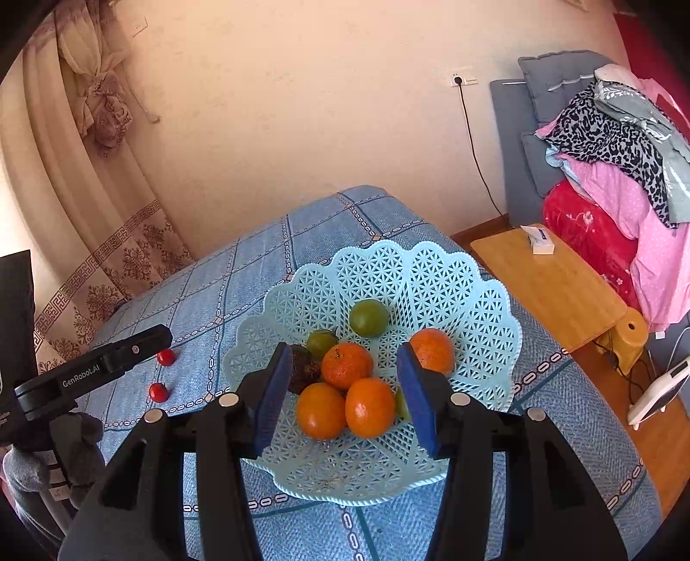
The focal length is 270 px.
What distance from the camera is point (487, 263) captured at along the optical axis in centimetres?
86.2

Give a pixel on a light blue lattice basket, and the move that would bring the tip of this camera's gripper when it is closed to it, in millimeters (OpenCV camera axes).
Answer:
(430, 277), offset (76, -42, 95)

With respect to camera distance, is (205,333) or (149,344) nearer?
(149,344)

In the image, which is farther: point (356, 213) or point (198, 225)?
point (198, 225)

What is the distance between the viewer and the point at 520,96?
0.843 m

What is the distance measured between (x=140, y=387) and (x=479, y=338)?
438mm

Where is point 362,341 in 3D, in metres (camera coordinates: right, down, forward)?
(0.018, 0.053, 0.234)

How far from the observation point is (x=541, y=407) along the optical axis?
0.429 feet

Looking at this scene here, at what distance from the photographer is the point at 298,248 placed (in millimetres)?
399

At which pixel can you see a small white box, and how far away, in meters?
[537, 238], 0.775 meters

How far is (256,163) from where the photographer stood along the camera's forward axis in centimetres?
101.1

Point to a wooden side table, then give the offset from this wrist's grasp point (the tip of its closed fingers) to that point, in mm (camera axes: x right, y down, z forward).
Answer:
[547, 281], offset (677, -42, 553)

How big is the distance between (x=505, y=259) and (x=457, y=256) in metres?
0.812

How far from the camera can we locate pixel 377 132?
1023 mm

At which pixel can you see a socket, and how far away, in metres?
[467, 79], 0.894 metres

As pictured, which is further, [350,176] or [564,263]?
[350,176]

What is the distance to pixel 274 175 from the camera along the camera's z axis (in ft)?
3.464

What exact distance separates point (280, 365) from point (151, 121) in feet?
4.218

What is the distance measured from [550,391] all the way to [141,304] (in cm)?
74.3

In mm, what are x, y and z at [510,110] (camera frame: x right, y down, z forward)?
(837, -860, 909)

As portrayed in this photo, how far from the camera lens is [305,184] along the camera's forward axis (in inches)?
43.49

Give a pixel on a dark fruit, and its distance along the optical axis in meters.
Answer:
(301,372), 0.187 meters
